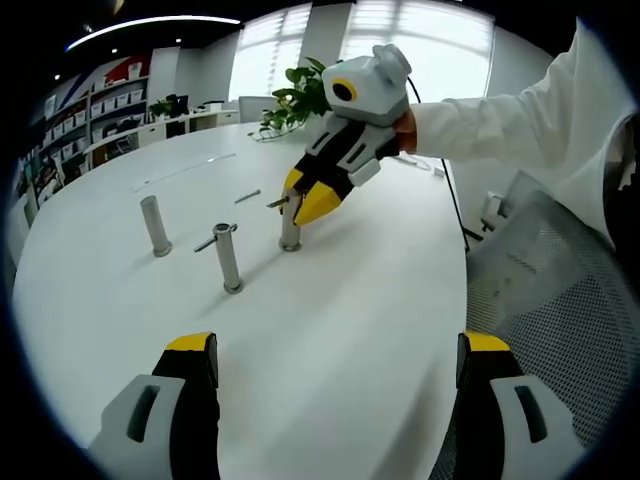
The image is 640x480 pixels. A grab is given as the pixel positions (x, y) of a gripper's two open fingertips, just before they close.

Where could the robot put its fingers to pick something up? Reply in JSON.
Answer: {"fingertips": [[207, 255], [241, 271]]}

